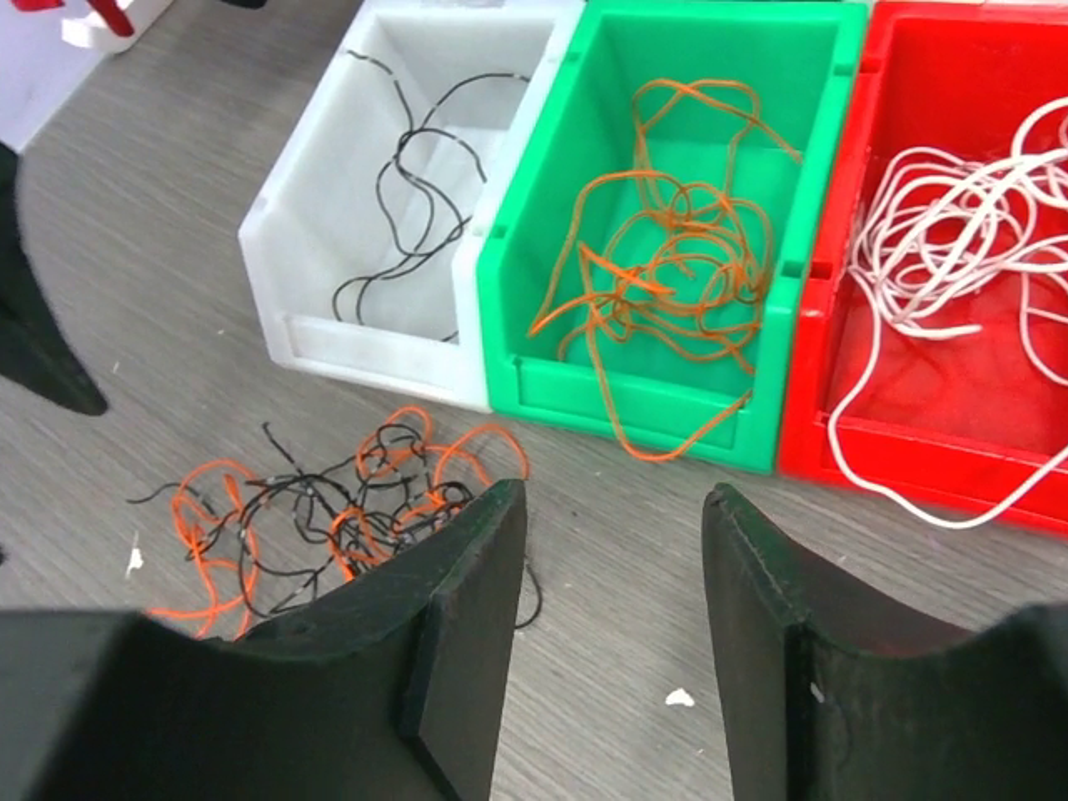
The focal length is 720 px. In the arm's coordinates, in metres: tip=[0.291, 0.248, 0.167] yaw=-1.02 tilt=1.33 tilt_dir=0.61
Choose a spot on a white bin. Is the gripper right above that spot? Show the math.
White bin: pixel (316, 232)
Spot straight below the gripper: (705, 617)
Gap right in the picture ≈ -0.166 m
Gap up in the picture ≈ 0.175 m
Picture right, in the arm's axes = (cos(yaw), sin(yaw)) = (cos(-1.02), sin(-1.02)) = (0.523, -0.852)
Picture up, in the arm's axes = (-sin(yaw), cos(yaw)) = (0.852, 0.523)
Move = gap right · picture right + gap up · picture up = -0.166 · (0.523, -0.852) + 0.175 · (0.852, 0.523) = (0.062, 0.233) m
Goal = tip + move = (0.291, 0.248) + (0.062, 0.233) = (0.353, 0.481) m
Length of the move = √(0.062² + 0.233²) = 0.241 m
Lined up (within 0.02 m)? 0.241 ≥ 0.02, so no
